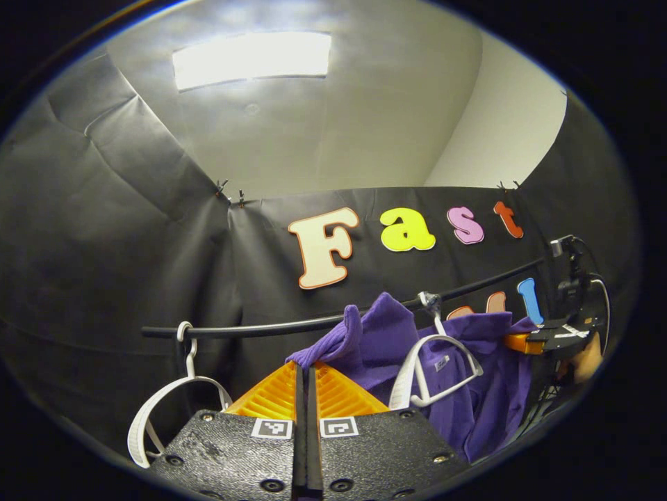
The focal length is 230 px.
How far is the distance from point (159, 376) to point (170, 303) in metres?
0.18

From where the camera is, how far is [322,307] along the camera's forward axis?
0.66m

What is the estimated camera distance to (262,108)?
51.27 inches

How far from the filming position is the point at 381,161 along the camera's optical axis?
206.8 cm

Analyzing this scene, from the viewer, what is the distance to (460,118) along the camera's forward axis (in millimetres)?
1584

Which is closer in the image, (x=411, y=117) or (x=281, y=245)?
(x=281, y=245)

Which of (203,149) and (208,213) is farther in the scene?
(203,149)

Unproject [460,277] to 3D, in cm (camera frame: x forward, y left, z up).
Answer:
(73.5, -48.2, -11.3)

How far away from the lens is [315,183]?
218.0 cm

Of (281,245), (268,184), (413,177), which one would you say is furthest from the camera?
(413,177)

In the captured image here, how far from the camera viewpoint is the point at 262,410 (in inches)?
2.78

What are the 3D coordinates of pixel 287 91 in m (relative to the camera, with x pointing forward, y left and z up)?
(1.221, 0.288, 1.347)

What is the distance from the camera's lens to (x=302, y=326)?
0.830 feet

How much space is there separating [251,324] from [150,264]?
37.7 cm

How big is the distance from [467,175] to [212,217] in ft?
6.96

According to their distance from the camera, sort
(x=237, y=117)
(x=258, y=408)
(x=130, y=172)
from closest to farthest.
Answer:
(x=258, y=408) → (x=130, y=172) → (x=237, y=117)

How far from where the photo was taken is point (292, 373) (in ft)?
0.37

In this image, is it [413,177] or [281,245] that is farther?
[413,177]

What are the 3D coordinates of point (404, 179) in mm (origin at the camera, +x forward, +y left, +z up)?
(2349, -830, 920)

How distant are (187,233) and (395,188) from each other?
90.8 cm

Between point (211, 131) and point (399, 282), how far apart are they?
70.67 inches

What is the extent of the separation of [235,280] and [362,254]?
1.436ft

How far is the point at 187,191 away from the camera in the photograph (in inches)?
21.58
